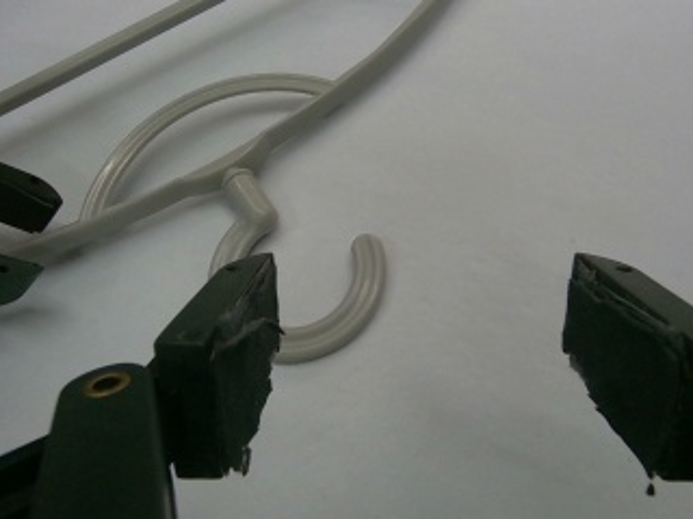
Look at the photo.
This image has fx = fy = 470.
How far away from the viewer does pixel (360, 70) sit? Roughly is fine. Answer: Pixel (360, 70) sits about 22 cm away.
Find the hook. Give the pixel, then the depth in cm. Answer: (364, 277), 17 cm
